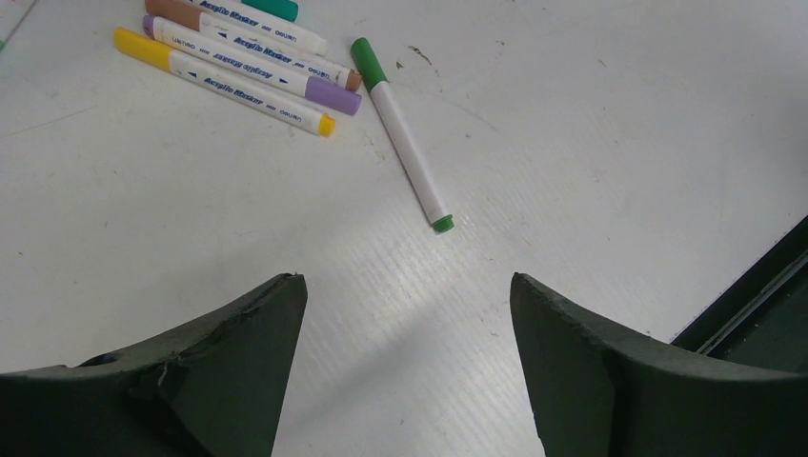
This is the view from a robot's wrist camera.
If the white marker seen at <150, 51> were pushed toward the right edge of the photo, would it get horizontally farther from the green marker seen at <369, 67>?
no

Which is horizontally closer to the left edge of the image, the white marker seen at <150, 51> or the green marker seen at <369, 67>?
the white marker

